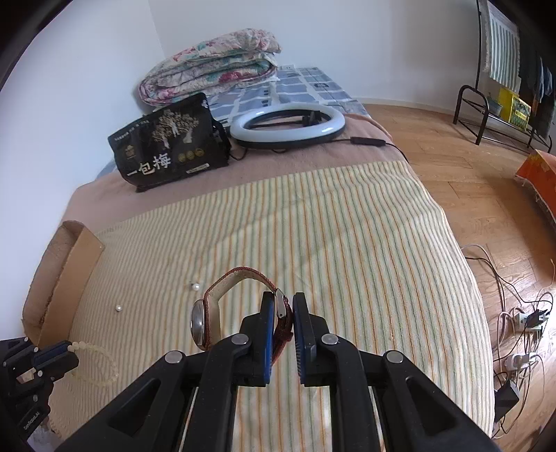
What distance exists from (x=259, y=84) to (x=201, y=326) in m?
1.088

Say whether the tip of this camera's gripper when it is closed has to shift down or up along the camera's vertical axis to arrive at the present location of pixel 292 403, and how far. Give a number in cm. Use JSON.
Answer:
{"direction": "down", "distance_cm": 10.4}

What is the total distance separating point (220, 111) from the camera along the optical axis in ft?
2.128

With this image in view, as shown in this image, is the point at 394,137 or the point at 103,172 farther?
the point at 394,137

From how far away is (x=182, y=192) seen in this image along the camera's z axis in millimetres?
351

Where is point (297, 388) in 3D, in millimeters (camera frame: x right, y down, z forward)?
(16, 129, 155)

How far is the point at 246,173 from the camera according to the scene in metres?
0.346

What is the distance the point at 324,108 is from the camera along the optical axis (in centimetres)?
42.8

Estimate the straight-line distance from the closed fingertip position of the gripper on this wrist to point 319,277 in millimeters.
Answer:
95

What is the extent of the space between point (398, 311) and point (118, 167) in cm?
52.7

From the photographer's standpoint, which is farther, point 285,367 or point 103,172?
point 103,172

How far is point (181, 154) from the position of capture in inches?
13.34

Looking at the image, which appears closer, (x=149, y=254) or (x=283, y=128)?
(x=149, y=254)

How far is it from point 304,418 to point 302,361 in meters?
0.130

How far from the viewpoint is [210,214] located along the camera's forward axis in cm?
29.5

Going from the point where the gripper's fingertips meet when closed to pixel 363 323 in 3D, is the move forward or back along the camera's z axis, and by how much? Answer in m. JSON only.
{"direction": "forward", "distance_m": 0.051}

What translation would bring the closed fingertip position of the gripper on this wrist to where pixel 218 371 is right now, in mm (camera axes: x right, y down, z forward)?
(-21, 5, -71)

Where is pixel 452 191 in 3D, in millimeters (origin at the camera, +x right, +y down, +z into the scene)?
(747, -217, 681)

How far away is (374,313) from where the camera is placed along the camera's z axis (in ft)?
0.604

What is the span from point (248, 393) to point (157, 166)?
40.2cm

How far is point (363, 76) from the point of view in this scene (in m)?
1.111

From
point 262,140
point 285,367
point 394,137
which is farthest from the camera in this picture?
point 394,137

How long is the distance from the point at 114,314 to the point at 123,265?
0.267ft

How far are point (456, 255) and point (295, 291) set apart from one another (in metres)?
0.209

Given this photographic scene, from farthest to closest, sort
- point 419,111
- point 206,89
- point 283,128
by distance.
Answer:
point 419,111
point 206,89
point 283,128

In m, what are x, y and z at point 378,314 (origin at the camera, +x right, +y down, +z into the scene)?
(0.096, 0.070, 0.182)

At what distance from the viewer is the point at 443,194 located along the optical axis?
680mm
